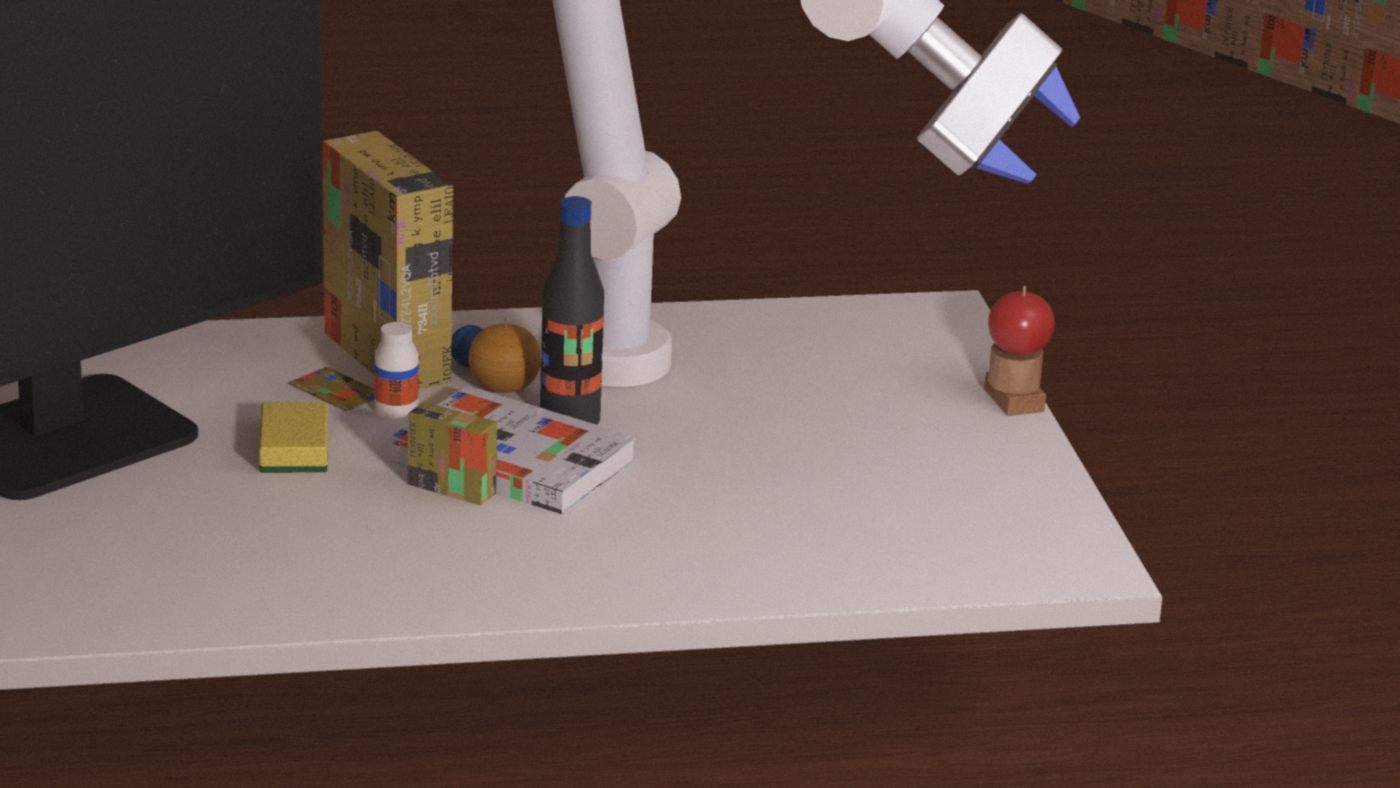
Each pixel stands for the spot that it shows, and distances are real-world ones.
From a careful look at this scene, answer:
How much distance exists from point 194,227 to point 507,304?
196.0 centimetres

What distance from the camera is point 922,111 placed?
6.000 metres

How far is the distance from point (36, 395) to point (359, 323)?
13.82 inches

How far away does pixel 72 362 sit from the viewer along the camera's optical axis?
126.56 inches

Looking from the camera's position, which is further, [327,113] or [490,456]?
[327,113]

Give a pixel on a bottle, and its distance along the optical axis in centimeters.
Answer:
[573,320], 325.0 centimeters

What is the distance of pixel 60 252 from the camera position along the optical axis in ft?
10.358

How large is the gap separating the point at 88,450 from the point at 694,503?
57.7cm

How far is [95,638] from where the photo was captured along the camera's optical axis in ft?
9.578

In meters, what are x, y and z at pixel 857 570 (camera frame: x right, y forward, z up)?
(0.143, 3.082, -0.161)

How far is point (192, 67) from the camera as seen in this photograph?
10.453 ft

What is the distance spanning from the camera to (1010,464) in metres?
3.282

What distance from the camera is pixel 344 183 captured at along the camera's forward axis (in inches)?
132.26

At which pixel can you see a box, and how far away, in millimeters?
[387,251], 3308 millimeters

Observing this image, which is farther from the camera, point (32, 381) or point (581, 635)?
point (32, 381)

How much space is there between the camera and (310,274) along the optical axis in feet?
11.099

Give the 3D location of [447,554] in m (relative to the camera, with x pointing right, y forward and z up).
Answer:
(-0.230, 3.077, -0.146)

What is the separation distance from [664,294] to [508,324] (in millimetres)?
1908

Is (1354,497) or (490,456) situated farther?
(1354,497)
